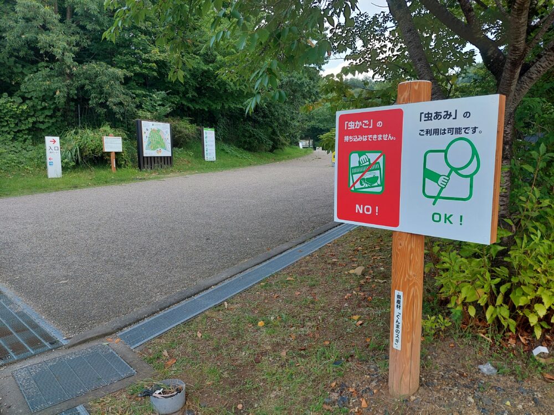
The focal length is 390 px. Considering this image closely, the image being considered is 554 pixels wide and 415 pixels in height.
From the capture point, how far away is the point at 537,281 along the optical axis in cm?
216

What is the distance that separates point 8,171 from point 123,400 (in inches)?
506

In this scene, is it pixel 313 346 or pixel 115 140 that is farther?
pixel 115 140

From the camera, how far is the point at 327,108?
450 centimetres

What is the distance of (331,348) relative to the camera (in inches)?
104

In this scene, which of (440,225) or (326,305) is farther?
(326,305)

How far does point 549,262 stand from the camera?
2080mm

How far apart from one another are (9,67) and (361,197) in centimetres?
1701

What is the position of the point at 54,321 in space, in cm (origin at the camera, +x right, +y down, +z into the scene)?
(-187, 96, 327)

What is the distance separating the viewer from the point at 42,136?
15000mm

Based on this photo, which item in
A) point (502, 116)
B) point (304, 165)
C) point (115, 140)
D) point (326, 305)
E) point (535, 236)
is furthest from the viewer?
point (304, 165)

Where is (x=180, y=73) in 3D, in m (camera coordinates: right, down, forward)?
(-0.94, -1.31, 3.81)

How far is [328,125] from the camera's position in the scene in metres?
45.6

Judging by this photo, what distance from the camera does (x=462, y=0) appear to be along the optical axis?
3029 mm

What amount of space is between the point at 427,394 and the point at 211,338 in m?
1.52

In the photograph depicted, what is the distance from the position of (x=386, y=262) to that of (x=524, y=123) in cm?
185

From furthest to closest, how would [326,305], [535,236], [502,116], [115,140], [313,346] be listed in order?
[115,140] > [326,305] > [313,346] > [535,236] > [502,116]

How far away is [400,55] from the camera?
414 cm

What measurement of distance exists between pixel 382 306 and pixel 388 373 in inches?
36.2

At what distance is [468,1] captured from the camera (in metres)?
3.04

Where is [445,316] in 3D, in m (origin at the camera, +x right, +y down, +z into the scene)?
(1.21, 0.78, 2.79)

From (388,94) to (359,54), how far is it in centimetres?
75

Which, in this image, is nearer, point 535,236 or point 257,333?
point 535,236
